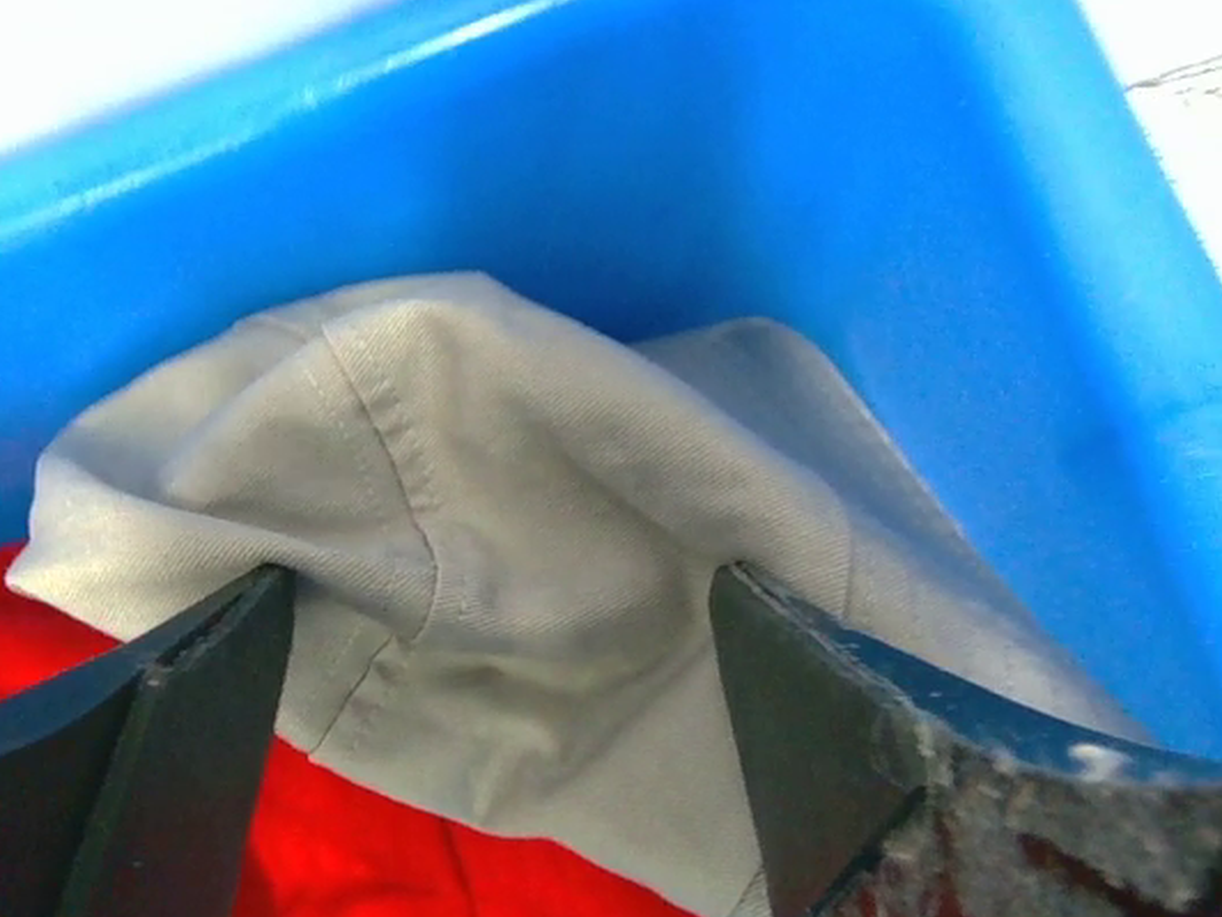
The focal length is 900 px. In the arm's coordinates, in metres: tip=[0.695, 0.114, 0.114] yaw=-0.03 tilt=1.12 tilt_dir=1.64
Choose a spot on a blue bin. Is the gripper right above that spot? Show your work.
Blue bin: pixel (848, 125)
Going straight down, the gripper lands at: (502, 586)
Error right in the picture ≈ 0.060 m
Error up in the picture ≈ 0.073 m
Picture right, in the arm's axes = (cos(yaw), sin(yaw)) = (cos(-0.03), sin(-0.03)) = (1.000, -0.030)
Picture up, in the arm's axes = (-sin(yaw), cos(yaw)) = (0.030, 1.000)
Move = error right * picture right + error up * picture up = 0.060 * (1.000, -0.030) + 0.073 * (0.030, 1.000) = (0.062, 0.071) m
New position = tip + move = (0.695, 0.114) + (0.062, 0.071) = (0.757, 0.185) m
Length of the move = sqrt(0.062^2 + 0.071^2) = 0.094 m
Lined up (within 0.02 m)? 0.094 >= 0.02, so no
